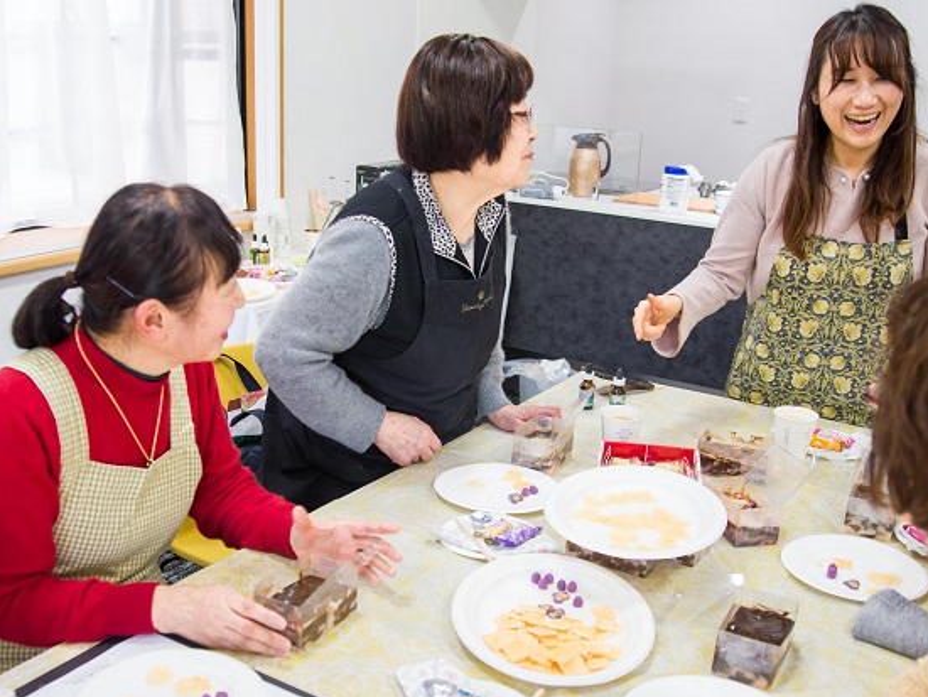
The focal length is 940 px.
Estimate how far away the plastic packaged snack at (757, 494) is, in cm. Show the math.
Opposite edges: (725, 510), (811, 467)
Physical span ≈ 17.5 cm
Apparent span = √((811 - 725)² + (510 - 467)²) = 96 px
Depth = focal length · physical span / apparent span = 940 · 17.5 / 96 = 171.4 cm
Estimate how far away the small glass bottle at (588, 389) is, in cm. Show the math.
Opposite edges: (589, 364), (586, 410)
Physical span ≈ 11.1 cm
Apparent span = √((589 - 586)² + (410 - 364)²) = 46 px
Depth = focal length · physical span / apparent span = 940 · 11.1 / 46 = 226.8 cm
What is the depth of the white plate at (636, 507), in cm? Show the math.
Opposite edges: (544, 516), (727, 516)
Physical span ≈ 31.8 cm
Apparent span = 727 - 544 = 183 px
Depth = focal length · physical span / apparent span = 940 · 31.8 / 183 = 163.3 cm
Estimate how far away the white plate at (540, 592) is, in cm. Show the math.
Opposite edges: (451, 620), (655, 621)
Physical span ≈ 30.5 cm
Apparent span = √((655 - 451)² + (621 - 620)²) = 204 px
Depth = focal length · physical span / apparent span = 940 · 30.5 / 204 = 140.5 cm
